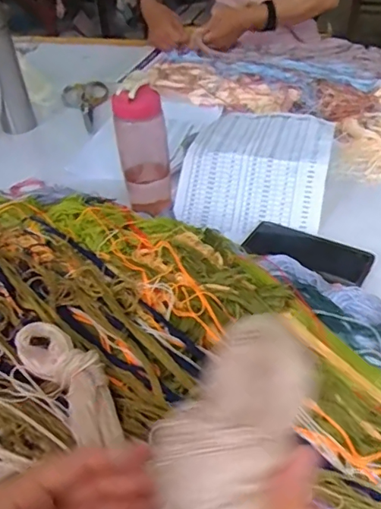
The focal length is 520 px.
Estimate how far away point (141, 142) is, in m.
0.690
